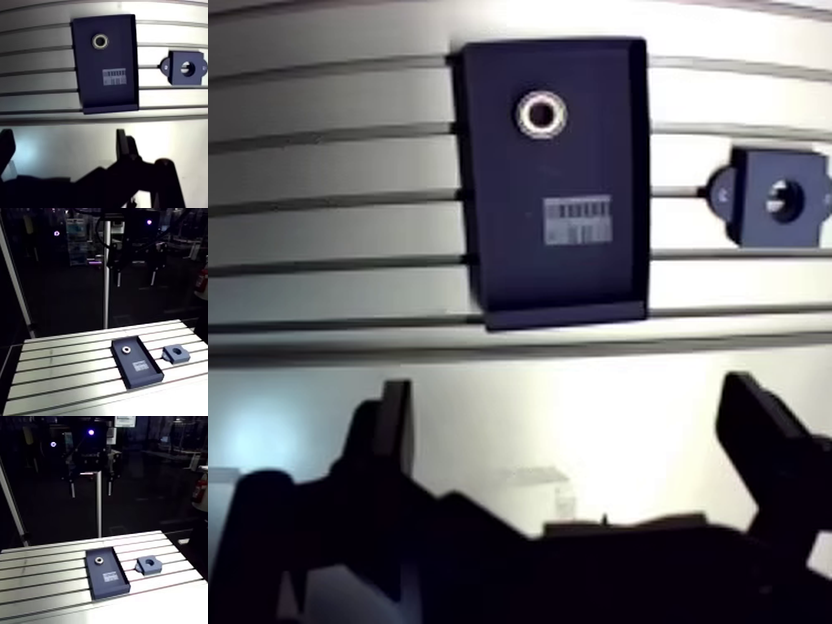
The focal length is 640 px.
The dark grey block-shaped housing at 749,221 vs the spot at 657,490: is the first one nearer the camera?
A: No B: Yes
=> B
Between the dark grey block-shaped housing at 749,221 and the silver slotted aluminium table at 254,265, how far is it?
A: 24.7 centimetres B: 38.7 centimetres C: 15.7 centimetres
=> B
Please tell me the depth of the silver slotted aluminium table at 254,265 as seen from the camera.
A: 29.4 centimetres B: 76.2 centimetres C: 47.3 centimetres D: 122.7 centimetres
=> C
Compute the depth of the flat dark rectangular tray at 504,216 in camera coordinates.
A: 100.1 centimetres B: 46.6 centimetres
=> B
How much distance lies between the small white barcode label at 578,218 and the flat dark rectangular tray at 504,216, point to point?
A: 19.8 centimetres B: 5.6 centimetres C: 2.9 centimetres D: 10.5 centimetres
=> B
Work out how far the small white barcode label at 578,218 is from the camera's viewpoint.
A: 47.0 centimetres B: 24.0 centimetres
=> A
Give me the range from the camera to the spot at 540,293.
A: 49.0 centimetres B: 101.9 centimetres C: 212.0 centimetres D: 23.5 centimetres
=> A
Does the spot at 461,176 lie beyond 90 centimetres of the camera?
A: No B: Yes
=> A
